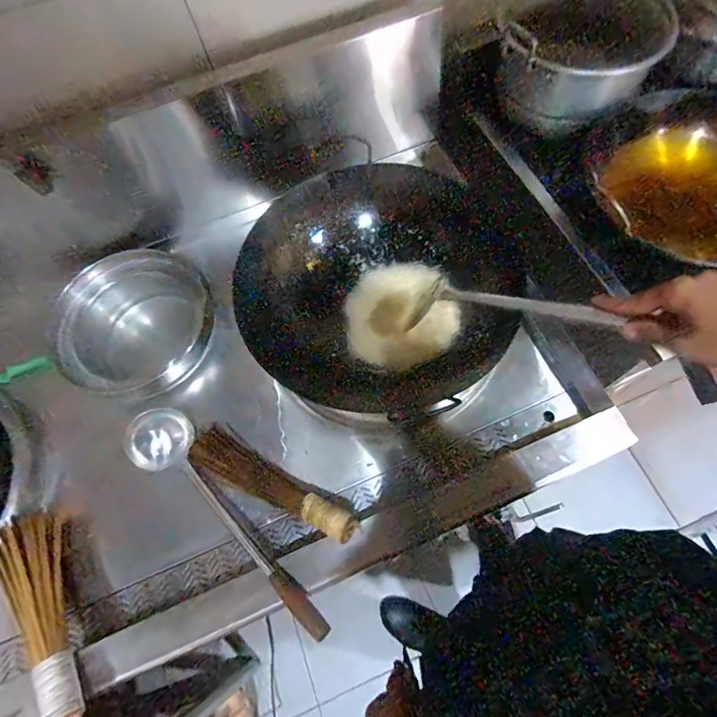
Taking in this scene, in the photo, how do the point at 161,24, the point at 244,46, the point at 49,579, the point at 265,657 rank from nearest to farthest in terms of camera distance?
the point at 49,579 → the point at 244,46 → the point at 161,24 → the point at 265,657

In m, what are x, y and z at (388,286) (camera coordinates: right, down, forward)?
(0.060, -0.141, 0.865)

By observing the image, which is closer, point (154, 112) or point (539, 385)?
point (539, 385)

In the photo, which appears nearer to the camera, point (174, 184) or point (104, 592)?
point (104, 592)

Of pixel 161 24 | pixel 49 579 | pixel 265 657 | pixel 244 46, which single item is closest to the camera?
pixel 49 579

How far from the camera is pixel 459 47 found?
81.6cm

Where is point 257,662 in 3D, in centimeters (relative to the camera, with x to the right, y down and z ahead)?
(-29.8, 90.9, 137.5)

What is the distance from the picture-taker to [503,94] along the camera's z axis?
82.4 cm

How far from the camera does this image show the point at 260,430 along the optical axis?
856mm

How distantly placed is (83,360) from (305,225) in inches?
20.43

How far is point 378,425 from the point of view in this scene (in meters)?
0.812

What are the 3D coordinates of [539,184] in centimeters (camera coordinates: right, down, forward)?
(36.6, -35.2, 87.2)

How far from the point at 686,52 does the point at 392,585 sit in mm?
1560

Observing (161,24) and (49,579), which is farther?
(161,24)

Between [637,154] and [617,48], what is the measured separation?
0.247 meters

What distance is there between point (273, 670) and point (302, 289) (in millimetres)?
1176

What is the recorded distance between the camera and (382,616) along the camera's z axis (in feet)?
4.535

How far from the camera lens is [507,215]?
921 millimetres

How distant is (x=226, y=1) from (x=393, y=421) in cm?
86.1

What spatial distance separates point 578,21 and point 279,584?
3.956 feet

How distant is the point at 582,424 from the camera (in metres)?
0.772

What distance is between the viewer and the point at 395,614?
1.376 metres

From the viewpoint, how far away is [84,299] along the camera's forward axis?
34.54 inches
